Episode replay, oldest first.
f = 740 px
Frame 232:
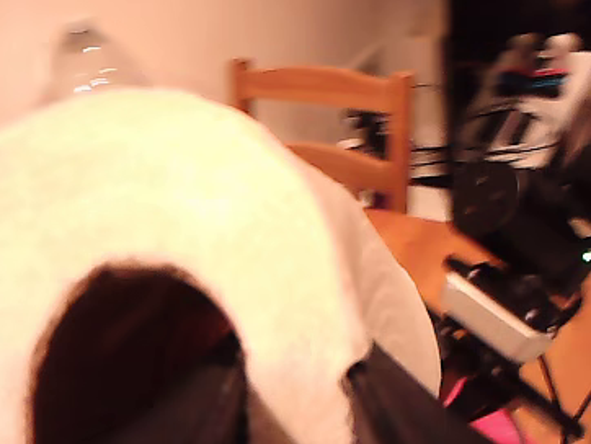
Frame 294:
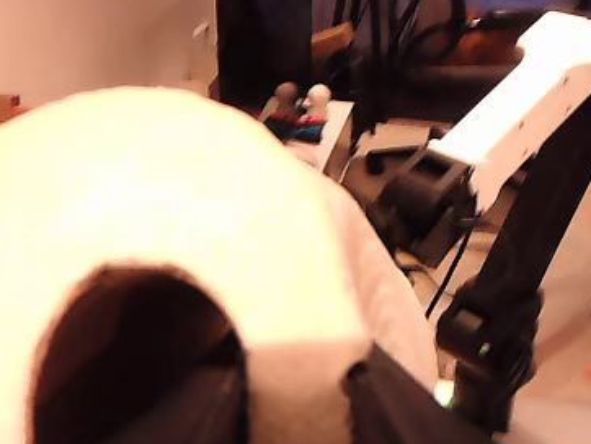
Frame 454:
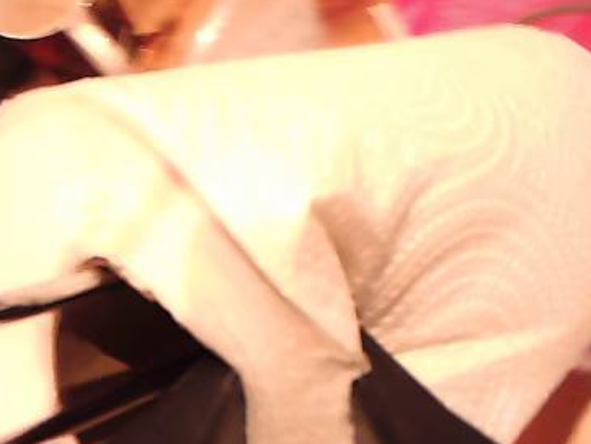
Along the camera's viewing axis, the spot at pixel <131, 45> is 51.4 centimetres out.
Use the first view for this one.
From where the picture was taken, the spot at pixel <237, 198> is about 10.1 centimetres away.
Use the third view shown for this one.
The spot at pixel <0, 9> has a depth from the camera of 46.4 centimetres.
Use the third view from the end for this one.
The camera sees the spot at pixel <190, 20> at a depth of 121.2 centimetres.
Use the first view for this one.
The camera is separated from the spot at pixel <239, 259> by 9.9 centimetres.
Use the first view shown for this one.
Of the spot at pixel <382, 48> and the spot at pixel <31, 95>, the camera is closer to the spot at pixel <31, 95>.
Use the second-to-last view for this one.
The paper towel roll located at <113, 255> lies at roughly 9.4 centimetres from the camera.
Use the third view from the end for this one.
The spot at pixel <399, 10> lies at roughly 189.9 centimetres from the camera.
